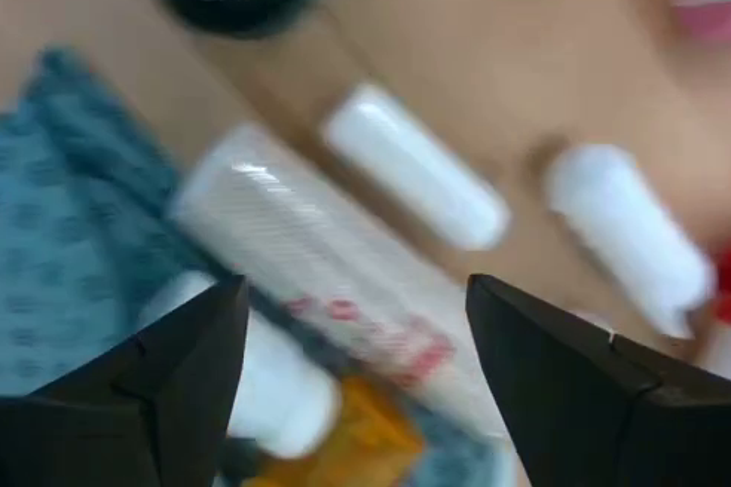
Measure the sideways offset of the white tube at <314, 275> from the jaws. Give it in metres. left by 0.014
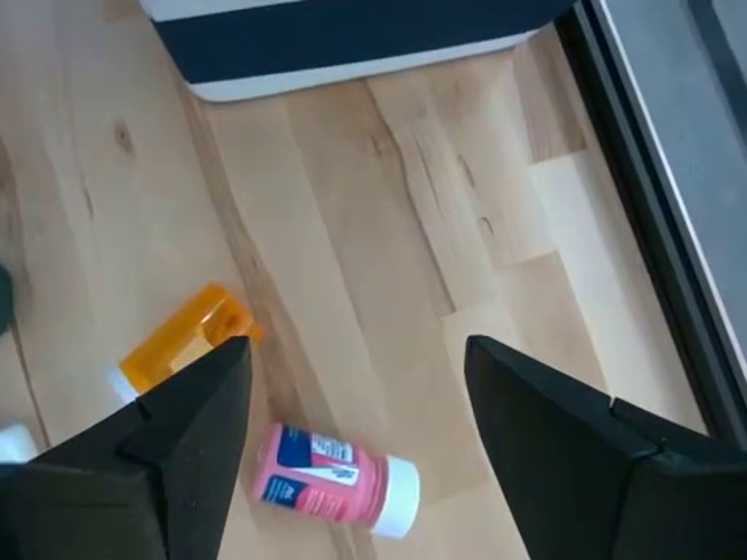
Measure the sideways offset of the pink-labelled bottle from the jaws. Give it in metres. left by 0.006
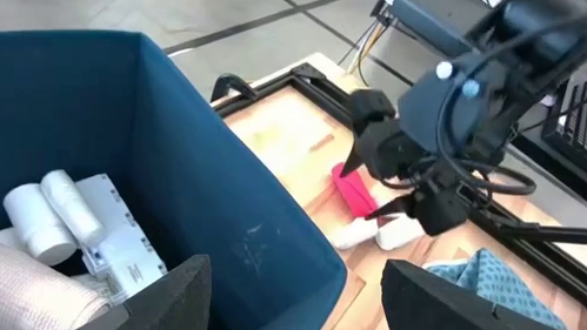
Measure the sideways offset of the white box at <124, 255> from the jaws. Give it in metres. left by 0.136
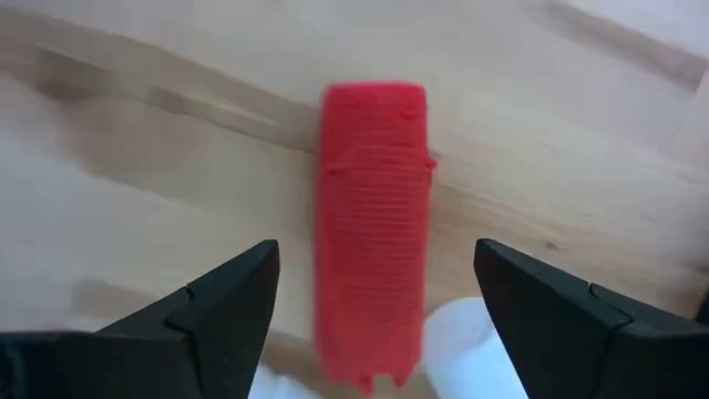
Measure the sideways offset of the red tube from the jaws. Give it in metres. left by 0.004
